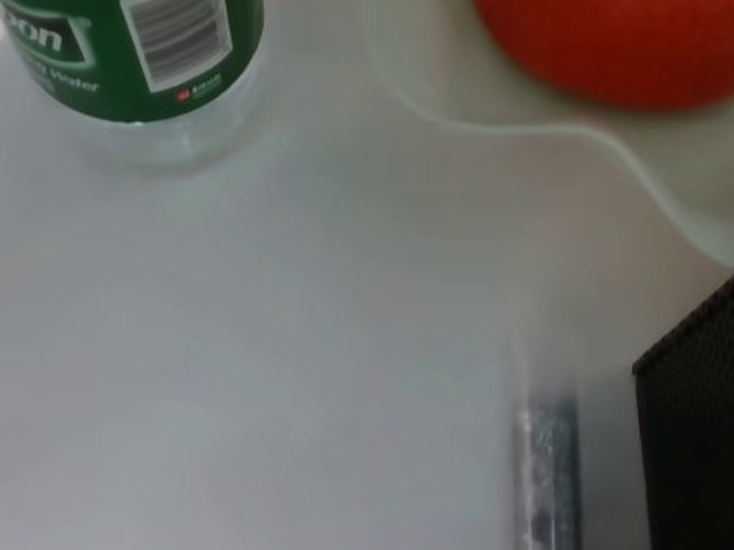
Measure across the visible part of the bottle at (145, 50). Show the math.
Actual size ≈ 5.5 cm
Edges: (17, 50), (265, 50)
Size in pixels = 265 - 17 = 248 px
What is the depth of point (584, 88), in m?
0.225
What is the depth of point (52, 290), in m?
0.226
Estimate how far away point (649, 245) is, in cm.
22.7
